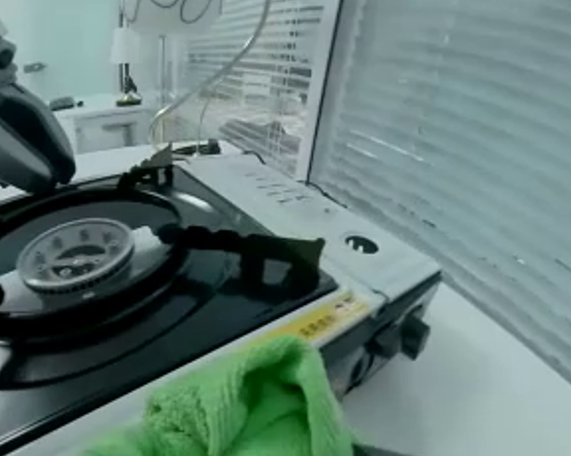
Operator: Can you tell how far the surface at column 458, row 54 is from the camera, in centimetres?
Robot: 29.7
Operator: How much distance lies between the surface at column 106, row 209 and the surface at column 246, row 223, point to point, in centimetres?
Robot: 10.7
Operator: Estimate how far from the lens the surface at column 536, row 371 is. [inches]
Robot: 8.1
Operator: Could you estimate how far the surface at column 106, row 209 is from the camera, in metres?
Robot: 0.209
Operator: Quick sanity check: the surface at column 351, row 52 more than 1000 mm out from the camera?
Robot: No
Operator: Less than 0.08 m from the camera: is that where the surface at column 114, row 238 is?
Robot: No
